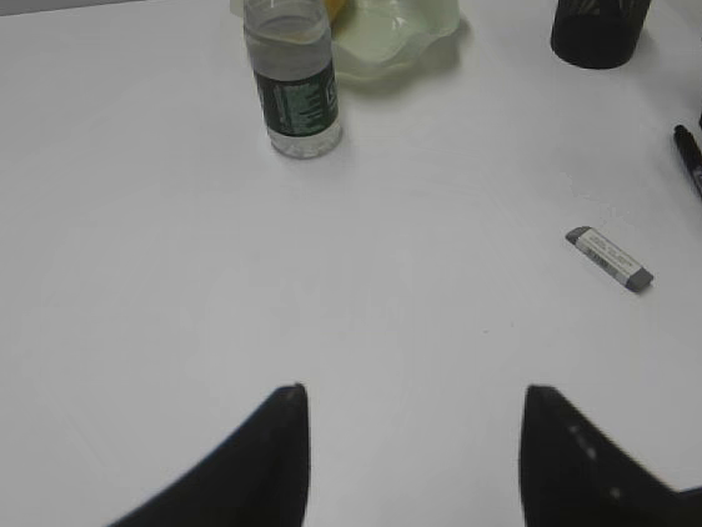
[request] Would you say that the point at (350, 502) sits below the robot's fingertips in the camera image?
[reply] Yes.
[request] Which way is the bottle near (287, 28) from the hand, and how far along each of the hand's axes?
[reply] Move 7.9 centimetres to the left, 7.3 centimetres up and 33.9 centimetres forward.
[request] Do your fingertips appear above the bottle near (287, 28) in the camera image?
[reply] No.
